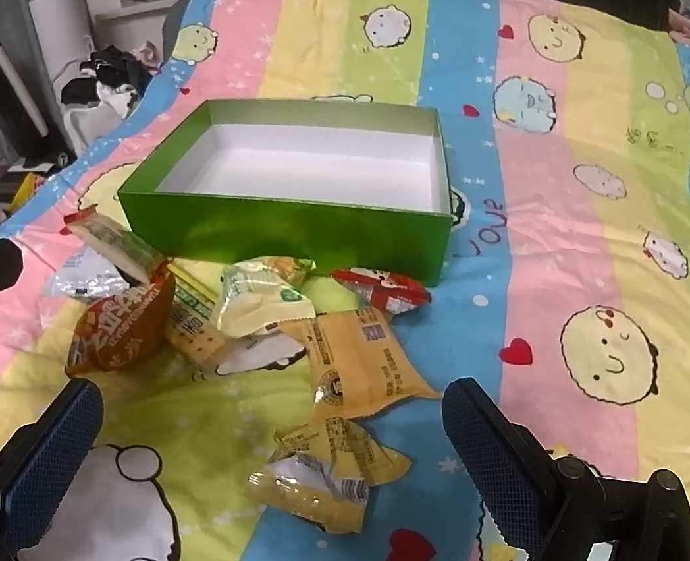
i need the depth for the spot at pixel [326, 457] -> 18.1 centimeters
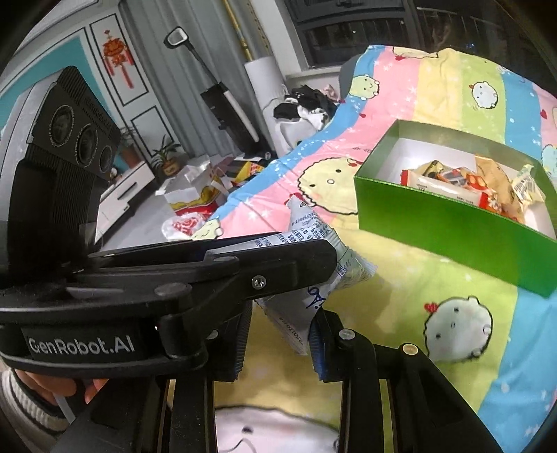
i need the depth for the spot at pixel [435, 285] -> 15.9 centimeters
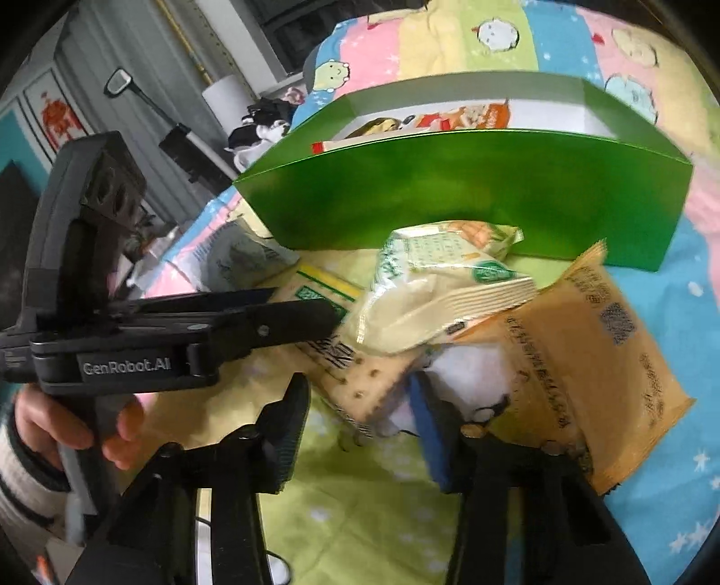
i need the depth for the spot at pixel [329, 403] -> 11.3 centimeters
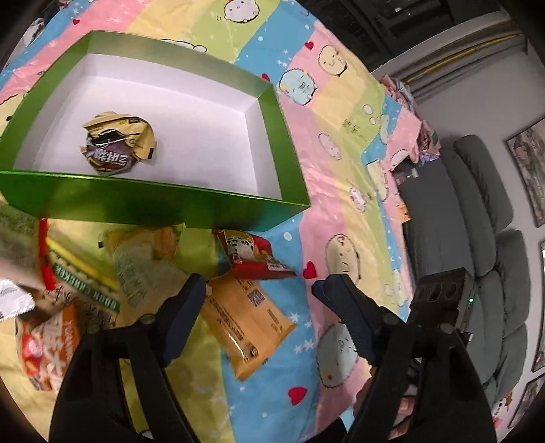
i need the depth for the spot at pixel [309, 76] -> 42.6 centimeters
